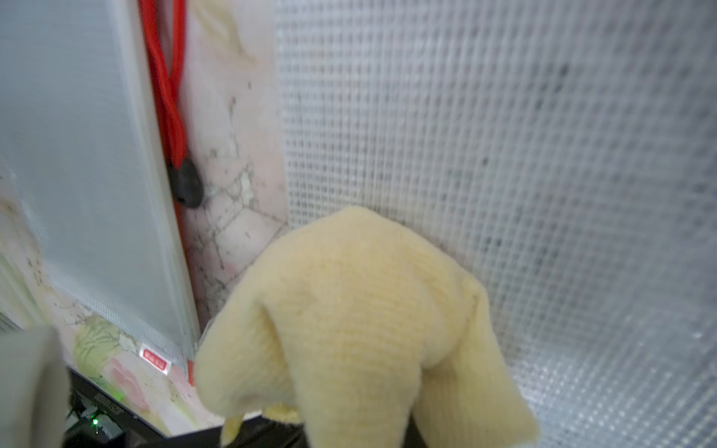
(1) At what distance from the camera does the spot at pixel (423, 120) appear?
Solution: 7.0 cm, roughly.
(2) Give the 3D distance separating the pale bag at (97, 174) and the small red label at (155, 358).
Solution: It comes to 13.6 cm.
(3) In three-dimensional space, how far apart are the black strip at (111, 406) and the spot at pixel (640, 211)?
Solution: Just about 44.7 cm.
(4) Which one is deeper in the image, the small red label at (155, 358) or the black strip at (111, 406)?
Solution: That would be the black strip.
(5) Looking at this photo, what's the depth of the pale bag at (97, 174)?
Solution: That's 13.3 cm.
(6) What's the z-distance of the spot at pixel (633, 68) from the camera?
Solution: That's 5.3 cm.
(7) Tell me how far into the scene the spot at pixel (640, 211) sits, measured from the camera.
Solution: It's about 6.0 cm away.
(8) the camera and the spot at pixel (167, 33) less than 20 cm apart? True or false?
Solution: True.
